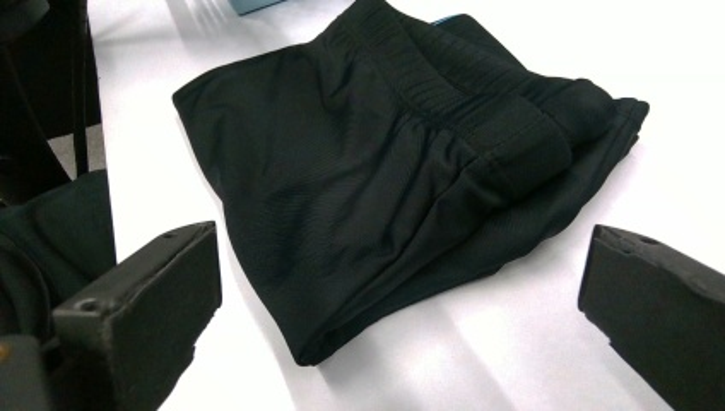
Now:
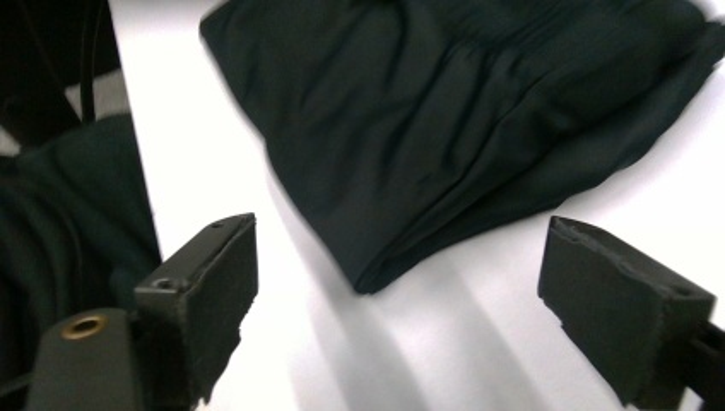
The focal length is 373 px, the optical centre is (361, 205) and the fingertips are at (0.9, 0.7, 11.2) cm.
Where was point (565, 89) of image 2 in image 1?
[493, 171]
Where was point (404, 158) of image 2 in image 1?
[348, 233]
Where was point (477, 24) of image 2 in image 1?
[420, 99]
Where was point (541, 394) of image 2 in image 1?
out of view
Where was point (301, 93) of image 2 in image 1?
[262, 163]
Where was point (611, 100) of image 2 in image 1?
[534, 178]
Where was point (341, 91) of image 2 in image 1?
[297, 163]
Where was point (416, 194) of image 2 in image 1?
[357, 269]
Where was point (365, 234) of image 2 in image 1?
[308, 308]
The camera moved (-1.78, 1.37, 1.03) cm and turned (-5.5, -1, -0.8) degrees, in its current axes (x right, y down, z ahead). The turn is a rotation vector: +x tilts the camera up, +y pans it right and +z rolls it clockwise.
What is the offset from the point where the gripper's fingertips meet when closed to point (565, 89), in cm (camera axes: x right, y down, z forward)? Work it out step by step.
Same point in image 1: (493, 171)
Lens distortion: small
Corrected for the turn = (493, 171) rotated by (5.5, 1, 0.8) degrees = (503, 136)
Parallax in x = 503 - 565 = -62 px
Pixels from centre = 503 - 361 = 142 px
Depth = (focal length * move right - pixels from centre * move ahead) / parallax = (373 * (-1.78) - 142 * 1.03) / (-62) = (-663.94 - 146.26) / (-62) = -810.2 / (-62) = 13.1 cm
Right of the camera = (x - centre x) * depth / focal length = (565 - 361) * 13.1 / 373 = 7.2 cm
Down from the camera = (y - centre y) * depth / focal length = (89 - 205) * 13.1 / 373 = -4.1 cm
Offset = (right, down, depth) - fingertips = (7.2, -4.1, 13.1) - (0.9, 0.7, 11.2) = (6.3, -4.8, 1.9) cm
Between the fingers? no
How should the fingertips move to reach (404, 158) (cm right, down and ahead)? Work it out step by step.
Same point in image 1: (348, 233)
Lens distortion: small
Corrected for the turn = (348, 233) rotated by (5.5, 1, 0.8) degrees = (354, 197)
Parallax in x = 354 - 404 = -50 px
Pixels from centre = 354 - 361 = -7 px
Depth = (focal length * move right - pixels from centre * move ahead) / parallax = (373 * (-1.78) - (-7) * 1.03) / (-50) = (-663.94 - (-7.21)) / (-50) = -656.73 / (-50) = 13.1 cm
Right of the camera = (x - centre x) * depth / focal length = (404 - 361) * 13.1 / 373 = 1.5 cm
Down from the camera = (y - centre y) * depth / focal length = (158 - 205) * 13.1 / 373 = -1.7 cm
Offset = (right, down, depth) - fingertips = (1.5, -1.7, 13.1) - (0.9, 0.7, 11.2) = (0.6, -2.4, 1.9) cm
Between the fingers? no
